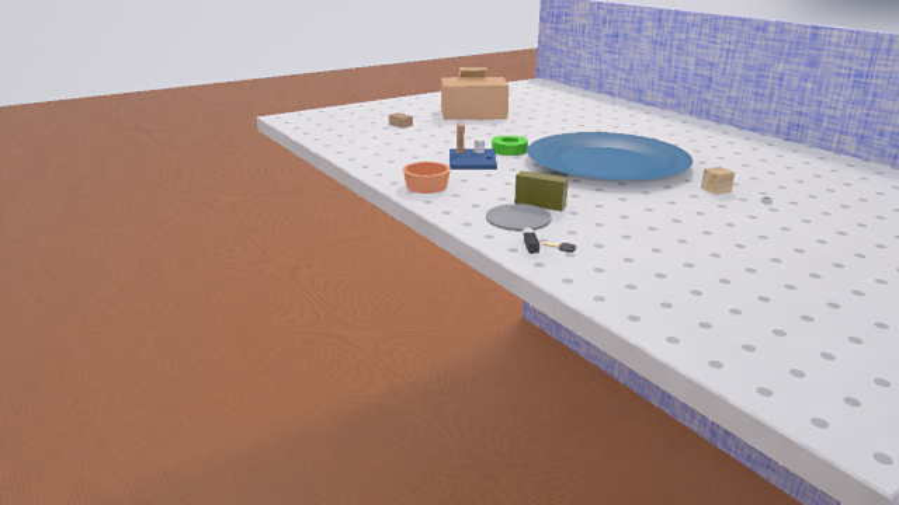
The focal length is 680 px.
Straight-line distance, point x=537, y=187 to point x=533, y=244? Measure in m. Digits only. 0.153
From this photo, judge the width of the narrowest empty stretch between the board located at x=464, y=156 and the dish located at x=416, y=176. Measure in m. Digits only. 0.055
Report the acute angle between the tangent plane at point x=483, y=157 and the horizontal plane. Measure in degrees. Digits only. 4
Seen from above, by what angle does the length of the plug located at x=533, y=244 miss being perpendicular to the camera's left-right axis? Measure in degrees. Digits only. 4
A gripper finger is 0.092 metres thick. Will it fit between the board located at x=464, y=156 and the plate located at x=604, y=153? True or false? false
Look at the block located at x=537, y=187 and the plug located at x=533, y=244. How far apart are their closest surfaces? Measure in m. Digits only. 0.098
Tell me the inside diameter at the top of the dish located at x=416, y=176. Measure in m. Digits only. 0.061
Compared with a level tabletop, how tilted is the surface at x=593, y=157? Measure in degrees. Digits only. 0
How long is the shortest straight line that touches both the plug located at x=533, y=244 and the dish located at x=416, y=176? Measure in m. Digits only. 0.187
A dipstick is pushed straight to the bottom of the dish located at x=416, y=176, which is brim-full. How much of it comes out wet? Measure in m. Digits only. 0.024
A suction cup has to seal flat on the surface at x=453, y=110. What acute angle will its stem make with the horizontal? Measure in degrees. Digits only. 0
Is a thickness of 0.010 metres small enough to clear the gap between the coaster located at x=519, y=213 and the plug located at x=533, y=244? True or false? true
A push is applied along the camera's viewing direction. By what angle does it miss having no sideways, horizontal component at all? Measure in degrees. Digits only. 65
